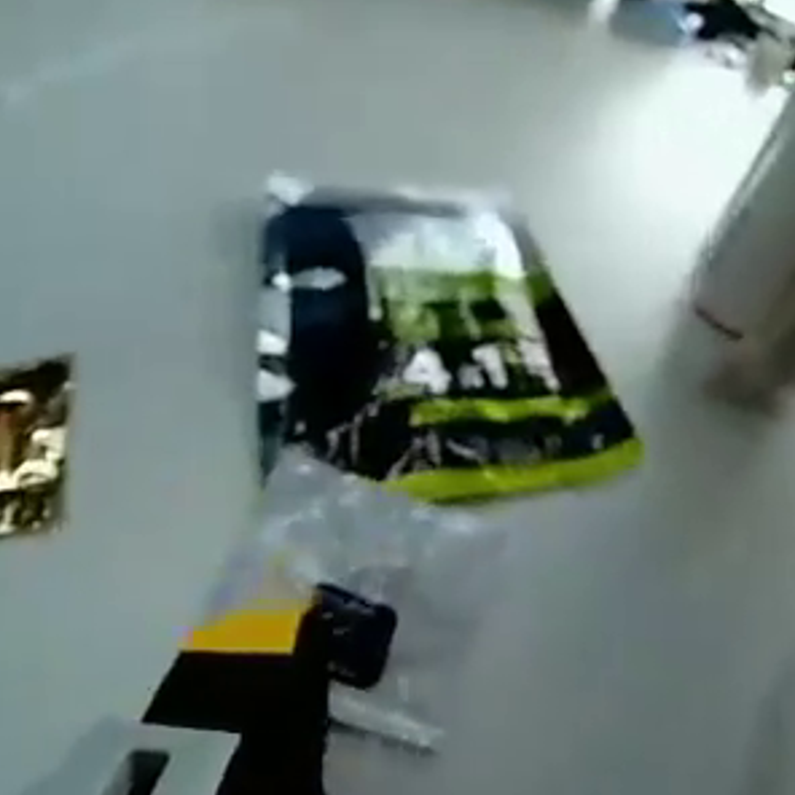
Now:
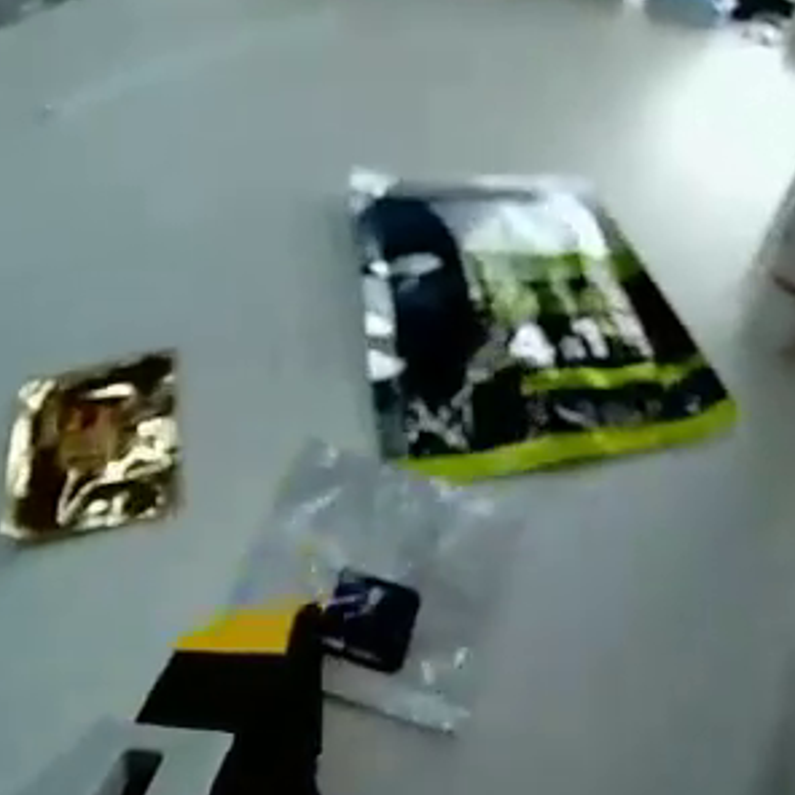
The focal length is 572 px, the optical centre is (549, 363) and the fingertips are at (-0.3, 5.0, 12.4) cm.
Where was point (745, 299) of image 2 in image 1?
[669, 327]
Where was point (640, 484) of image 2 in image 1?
[542, 522]
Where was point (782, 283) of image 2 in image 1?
[704, 315]
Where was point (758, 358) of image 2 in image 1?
[678, 391]
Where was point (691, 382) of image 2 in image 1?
[596, 418]
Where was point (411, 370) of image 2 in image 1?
[301, 392]
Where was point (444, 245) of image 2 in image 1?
[350, 260]
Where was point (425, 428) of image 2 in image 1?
[307, 455]
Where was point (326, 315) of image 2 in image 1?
[222, 329]
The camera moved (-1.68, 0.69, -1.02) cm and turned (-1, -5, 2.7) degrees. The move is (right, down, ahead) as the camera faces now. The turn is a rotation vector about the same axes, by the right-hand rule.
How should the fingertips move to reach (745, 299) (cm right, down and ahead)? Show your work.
In image 1: (669, 327)
Lens distortion: too large to triangulate
Depth by eye ≈ 24.7 cm
Right of the camera ≈ 8.9 cm
Down from the camera ≈ -2.9 cm
Offset = (right, down, depth) - fingertips = (8.9, -2.9, 24.7) - (-0.3, 5.0, 12.4) = (9.2, -7.9, 12.3) cm
Between the fingers? no
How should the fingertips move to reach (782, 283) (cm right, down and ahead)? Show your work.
In image 1: (704, 315)
Lens distortion: too large to triangulate
Depth by eye ≈ 20.3 cm
Right of the camera ≈ 8.9 cm
Down from the camera ≈ -3.0 cm
Offset = (right, down, depth) - fingertips = (8.9, -3.0, 20.3) - (-0.3, 5.0, 12.4) = (9.2, -8.0, 7.9) cm
Between the fingers? no
